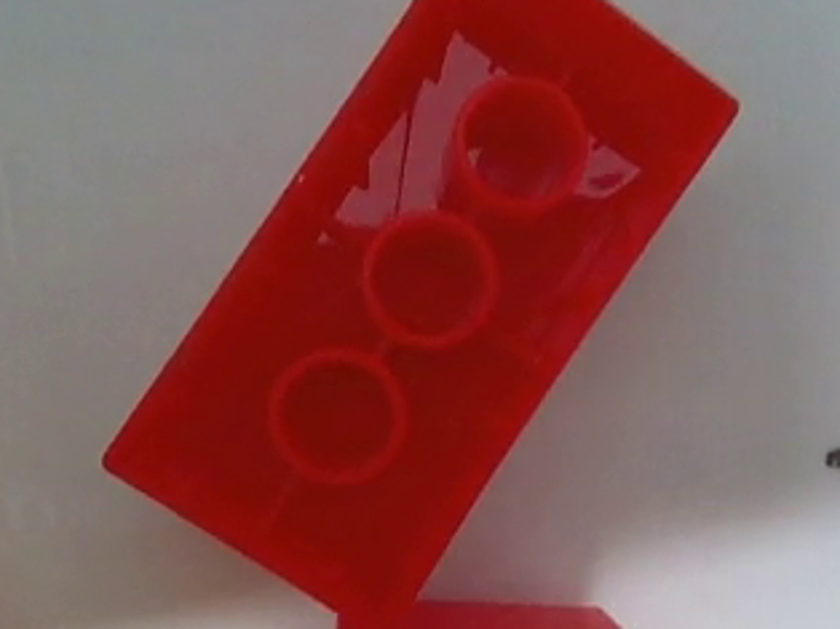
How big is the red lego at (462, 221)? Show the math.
Physical span ≈ 6.2 cm
Endpoints: (244, 549), (607, 4)
Apparent span = sqrt((607 - 244)^2 + (549 - 4)^2) = 655 px
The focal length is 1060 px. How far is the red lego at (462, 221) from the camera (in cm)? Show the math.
Depth = focal length * physical span / apparent span = 1060 * 6.2 / 655 = 10.0 cm
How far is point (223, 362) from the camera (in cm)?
9.7
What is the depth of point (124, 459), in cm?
9.6
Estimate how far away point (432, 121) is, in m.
0.099
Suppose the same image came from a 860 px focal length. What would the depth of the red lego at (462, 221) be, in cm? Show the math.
Depth = focal length * physical span / apparent span = 860 * 6.2 / 655 = 8.1 cm
